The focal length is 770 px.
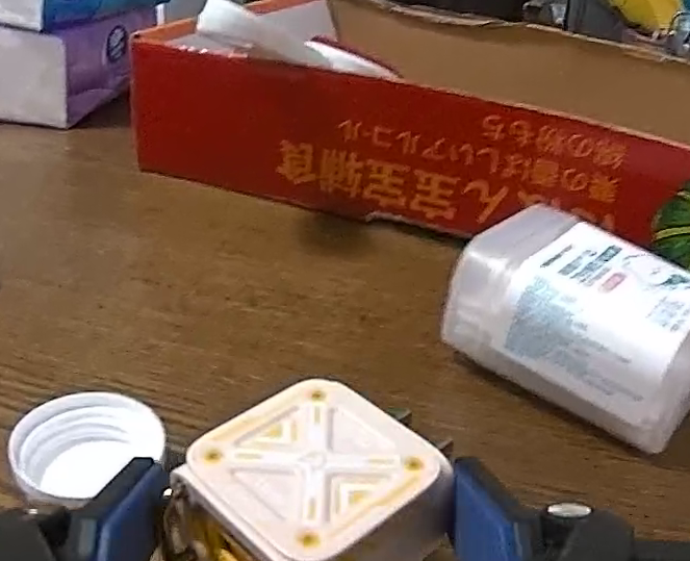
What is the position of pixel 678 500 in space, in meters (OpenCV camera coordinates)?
(0.100, 0.065, 0.211)

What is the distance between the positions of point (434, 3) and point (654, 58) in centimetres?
438.2

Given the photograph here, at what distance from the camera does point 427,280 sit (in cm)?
31.6

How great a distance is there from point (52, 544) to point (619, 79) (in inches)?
19.20

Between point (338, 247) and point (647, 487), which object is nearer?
point (647, 487)

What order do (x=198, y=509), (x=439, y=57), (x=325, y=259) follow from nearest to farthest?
(x=198, y=509) → (x=325, y=259) → (x=439, y=57)

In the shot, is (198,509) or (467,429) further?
(467,429)

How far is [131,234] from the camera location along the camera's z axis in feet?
1.09

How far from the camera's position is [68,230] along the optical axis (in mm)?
333

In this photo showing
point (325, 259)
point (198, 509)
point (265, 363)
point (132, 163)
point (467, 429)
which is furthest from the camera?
point (132, 163)

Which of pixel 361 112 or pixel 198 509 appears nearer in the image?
pixel 198 509

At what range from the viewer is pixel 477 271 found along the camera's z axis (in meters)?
0.24

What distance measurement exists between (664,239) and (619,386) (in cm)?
10.7

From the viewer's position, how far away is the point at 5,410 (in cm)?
22.2

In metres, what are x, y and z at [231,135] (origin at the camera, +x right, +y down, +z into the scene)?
(-0.054, -0.069, 0.364)

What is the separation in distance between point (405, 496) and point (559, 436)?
12.1cm

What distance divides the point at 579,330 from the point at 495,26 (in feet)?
1.14

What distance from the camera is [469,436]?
0.23 m

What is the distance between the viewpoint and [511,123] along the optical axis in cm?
30.5

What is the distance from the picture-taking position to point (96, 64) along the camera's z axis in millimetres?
465

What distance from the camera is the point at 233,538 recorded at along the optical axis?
12.4 cm

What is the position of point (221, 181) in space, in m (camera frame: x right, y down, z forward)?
(-0.061, -0.049, 0.380)

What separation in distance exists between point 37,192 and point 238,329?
0.529ft
